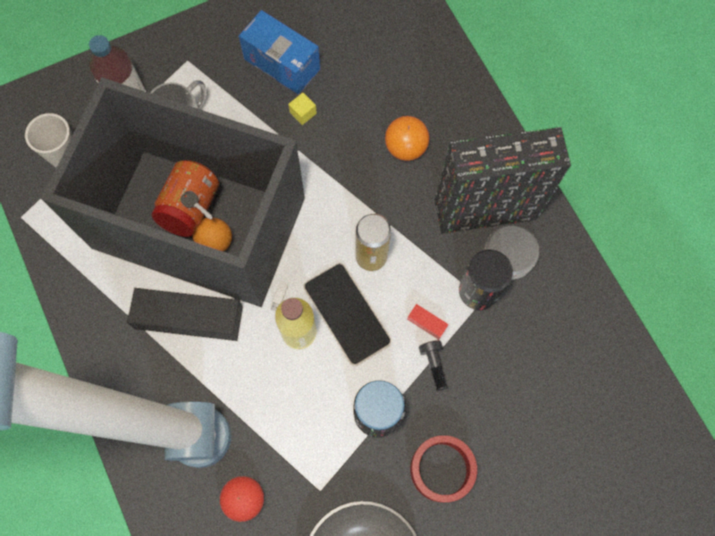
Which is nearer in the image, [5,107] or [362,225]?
[362,225]

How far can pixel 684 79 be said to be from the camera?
236.9 centimetres

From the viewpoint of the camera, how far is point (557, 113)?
2.333 m

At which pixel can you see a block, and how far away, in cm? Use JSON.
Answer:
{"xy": [427, 322], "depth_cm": 123.9}

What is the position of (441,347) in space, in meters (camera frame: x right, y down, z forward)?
(0.131, 0.122, 1.223)

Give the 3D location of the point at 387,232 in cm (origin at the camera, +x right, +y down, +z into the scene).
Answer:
(4.4, -5.2, 116.6)

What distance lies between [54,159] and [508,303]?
0.763 metres

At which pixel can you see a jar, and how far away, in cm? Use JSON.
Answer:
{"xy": [172, 193], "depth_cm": 120.3}

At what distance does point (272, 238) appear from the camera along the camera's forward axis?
117.2cm

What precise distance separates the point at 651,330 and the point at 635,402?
984 mm

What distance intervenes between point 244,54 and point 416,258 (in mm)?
472

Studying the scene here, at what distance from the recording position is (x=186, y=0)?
2437 mm

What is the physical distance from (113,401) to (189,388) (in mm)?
390

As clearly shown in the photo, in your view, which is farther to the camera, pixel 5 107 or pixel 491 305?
pixel 5 107

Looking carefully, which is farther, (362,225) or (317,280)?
(317,280)

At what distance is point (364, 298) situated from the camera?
1.267 metres

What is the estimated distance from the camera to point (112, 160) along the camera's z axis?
48.60 inches

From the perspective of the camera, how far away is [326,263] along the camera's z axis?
4.239ft

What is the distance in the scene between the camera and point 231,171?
4.214ft
